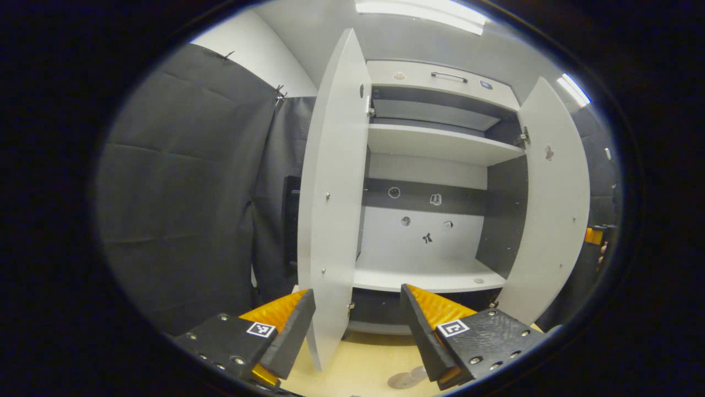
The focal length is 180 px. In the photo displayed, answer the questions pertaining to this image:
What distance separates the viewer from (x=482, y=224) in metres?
0.588

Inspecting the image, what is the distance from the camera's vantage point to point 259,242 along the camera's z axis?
854 millimetres

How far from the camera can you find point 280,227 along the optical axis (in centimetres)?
87.2

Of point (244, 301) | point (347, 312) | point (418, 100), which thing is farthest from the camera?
point (244, 301)

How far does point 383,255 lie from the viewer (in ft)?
2.205

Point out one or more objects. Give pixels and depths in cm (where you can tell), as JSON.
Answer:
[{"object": "grey coaster", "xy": [401, 380]}, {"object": "clear bottle", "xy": [421, 372]}, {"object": "white cabinet", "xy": [435, 143], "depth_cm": 47.3}]

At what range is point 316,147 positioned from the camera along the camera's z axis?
0.159 m

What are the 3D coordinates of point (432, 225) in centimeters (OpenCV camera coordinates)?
(31.6, 10.7, 63.8)

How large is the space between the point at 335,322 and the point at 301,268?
9.15 inches

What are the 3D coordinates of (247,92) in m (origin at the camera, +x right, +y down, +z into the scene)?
(-0.635, -0.749, 0.724)

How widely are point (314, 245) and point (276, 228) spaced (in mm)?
795

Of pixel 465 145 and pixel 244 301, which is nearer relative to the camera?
pixel 465 145

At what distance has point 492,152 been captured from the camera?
417mm

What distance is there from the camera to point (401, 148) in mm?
584

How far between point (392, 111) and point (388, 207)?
42.9 cm

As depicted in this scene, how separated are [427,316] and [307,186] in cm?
15.6

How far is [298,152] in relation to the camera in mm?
940
